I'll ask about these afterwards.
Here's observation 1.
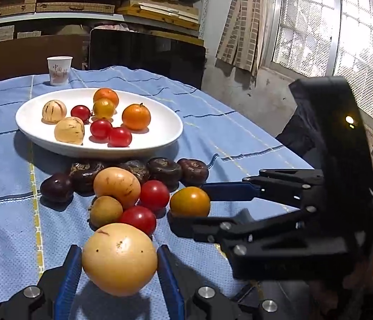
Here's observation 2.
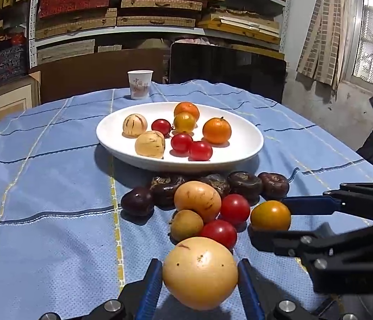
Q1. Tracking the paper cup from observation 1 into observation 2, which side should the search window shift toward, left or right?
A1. Right.

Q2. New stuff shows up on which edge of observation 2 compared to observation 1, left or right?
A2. Left.

